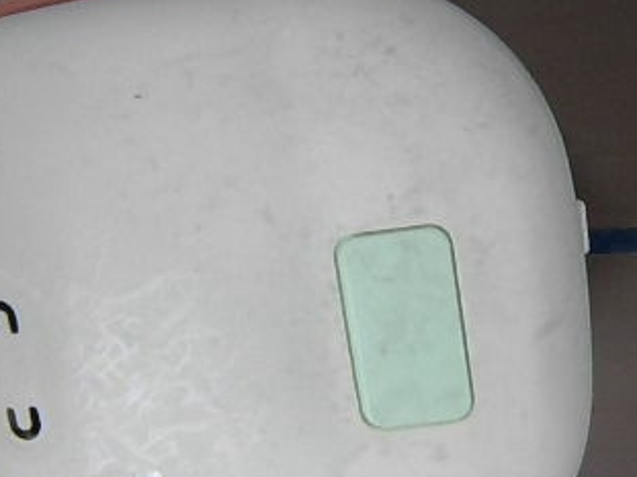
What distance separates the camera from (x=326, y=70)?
0.20 metres

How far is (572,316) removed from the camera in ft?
0.69

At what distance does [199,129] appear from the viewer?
0.21 metres

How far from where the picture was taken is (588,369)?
0.720 feet

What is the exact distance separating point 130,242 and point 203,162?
25 millimetres

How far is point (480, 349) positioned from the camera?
205 millimetres

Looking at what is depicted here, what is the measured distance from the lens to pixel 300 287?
209mm

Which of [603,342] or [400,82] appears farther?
[603,342]

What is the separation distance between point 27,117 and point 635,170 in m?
0.24

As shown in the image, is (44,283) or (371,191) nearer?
(371,191)

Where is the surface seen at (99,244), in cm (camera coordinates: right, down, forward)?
(-4.8, 0.1, 21.8)

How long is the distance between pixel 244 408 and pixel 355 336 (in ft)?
0.10

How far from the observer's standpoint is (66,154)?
0.714 feet

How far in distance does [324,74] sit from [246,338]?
6.0 centimetres

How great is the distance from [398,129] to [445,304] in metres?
0.04

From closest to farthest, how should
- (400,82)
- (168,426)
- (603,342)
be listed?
(400,82)
(168,426)
(603,342)

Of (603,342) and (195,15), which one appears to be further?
(603,342)

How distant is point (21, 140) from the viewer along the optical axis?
0.22 metres

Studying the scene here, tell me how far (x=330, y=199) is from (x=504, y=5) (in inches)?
7.66

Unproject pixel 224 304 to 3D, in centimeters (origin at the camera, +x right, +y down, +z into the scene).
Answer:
(-2.1, 1.5, 21.3)

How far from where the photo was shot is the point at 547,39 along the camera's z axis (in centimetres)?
36.4

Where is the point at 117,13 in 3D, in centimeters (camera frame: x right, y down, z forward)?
(-4.4, -5.0, 21.9)

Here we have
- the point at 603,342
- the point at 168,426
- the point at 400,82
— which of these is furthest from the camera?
the point at 603,342
